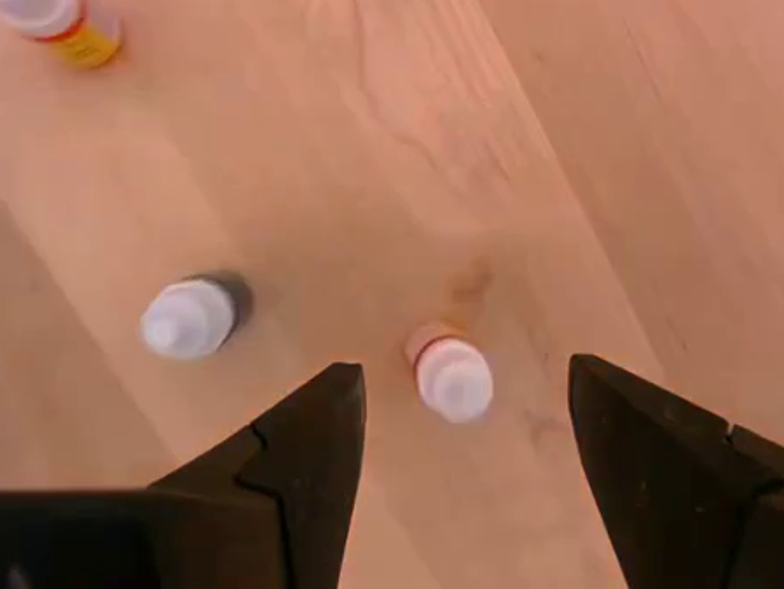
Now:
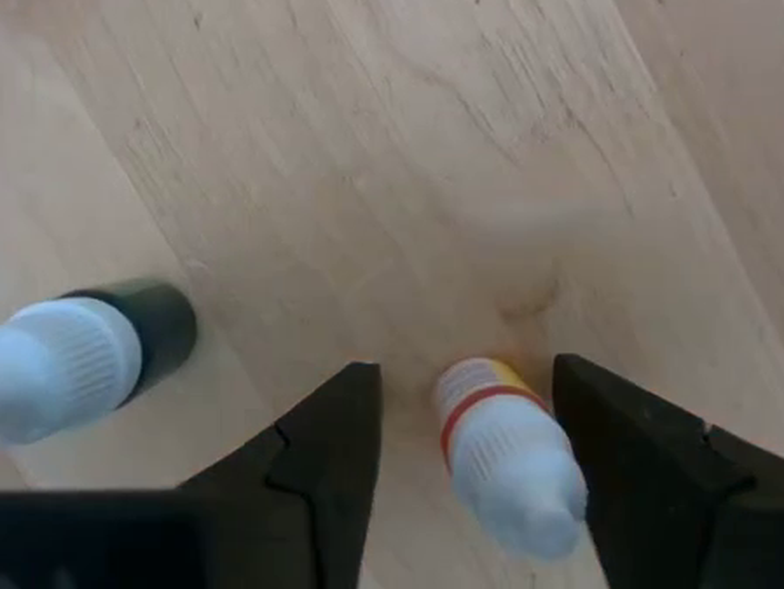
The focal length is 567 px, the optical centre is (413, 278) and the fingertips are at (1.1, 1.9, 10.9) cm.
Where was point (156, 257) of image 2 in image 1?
[225, 253]
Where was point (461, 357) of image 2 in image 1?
[425, 320]
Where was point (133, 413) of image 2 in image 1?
[212, 362]
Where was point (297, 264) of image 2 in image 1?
[319, 258]
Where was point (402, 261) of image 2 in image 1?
[387, 256]
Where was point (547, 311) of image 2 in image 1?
[483, 291]
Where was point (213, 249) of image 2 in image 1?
[264, 248]
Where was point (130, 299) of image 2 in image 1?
[226, 281]
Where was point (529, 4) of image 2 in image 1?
[471, 94]
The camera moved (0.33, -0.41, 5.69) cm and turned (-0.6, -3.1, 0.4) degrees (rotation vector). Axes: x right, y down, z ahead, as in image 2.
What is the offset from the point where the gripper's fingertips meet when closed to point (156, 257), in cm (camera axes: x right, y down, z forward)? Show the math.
Same point in image 1: (225, 253)
Lens distortion: small
Without the rotation = (225, 253) rotated by (0.6, 3.1, -0.4) degrees = (258, 249)
Shift in x = 258 − 156 = 102 px
Pixels from centre = 258 − 413 = -155 px
Depth = (focal length × move right − pixels from centre × move ahead) ÷ shift = (567 × 0.33 − (-155) × 5.69) ÷ 102 = (187.11 − (-881.95)) ÷ 102 = 1069.06 ÷ 102 = 10.5 cm
Right of the camera = (x − centre x) × depth ÷ focal length = (156 − 413) × 10.5 ÷ 567 = -4.8 cm
Down from the camera = (y − centre y) × depth ÷ focal length = (257 − 278) × 10.5 ÷ 567 = -0.4 cm
Offset = (right, down, depth) − fingertips = (-4.8, -0.4, 10.5) − (1.1, 1.9, 10.9) = (-5.9, -2.3, -0.4) cm
Would closing now pinch that exact spot? no
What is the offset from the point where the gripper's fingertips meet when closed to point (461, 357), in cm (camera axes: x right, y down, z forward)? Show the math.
Same point in image 1: (425, 320)
Lens distortion: small
Without the rotation = (425, 320) rotated by (0.6, 3.1, -0.4) degrees = (456, 314)
Shift in y = 314 − 357 = -43 px
Pixels from centre = 314 − 278 = 36 px
Depth = (focal length × move down − pixels from centre × move ahead) ÷ shift = (567 × (-0.41) − 36 × 5.69) ÷ (-43) = (-232.47 − 204.84) ÷ (-43) = -437.31 ÷ (-43) = 10.2 cm
Right of the camera = (x − centre x) × depth ÷ focal length = (461 − 413) × 10.2 ÷ 567 = 0.9 cm
Down from the camera = (y − centre y) × depth ÷ focal length = (357 − 278) × 10.2 ÷ 567 = 1.4 cm
Offset = (right, down, depth) − fingertips = (0.9, 1.4, 10.2) − (1.1, 1.9, 10.9) = (-0.2, -0.5, -0.7) cm
Would closing now pinch that exact spot? yes
